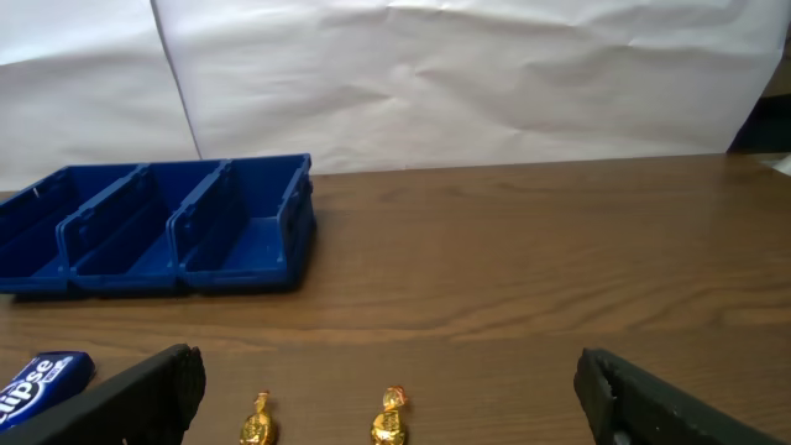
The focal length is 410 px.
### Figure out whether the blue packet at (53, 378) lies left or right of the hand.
Confirmed: left.

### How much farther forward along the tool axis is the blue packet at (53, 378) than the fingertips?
11.9 centimetres ahead.

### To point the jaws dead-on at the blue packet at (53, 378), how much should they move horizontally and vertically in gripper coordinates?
Shift 24.0 centimetres to the left and 15.3 centimetres down.

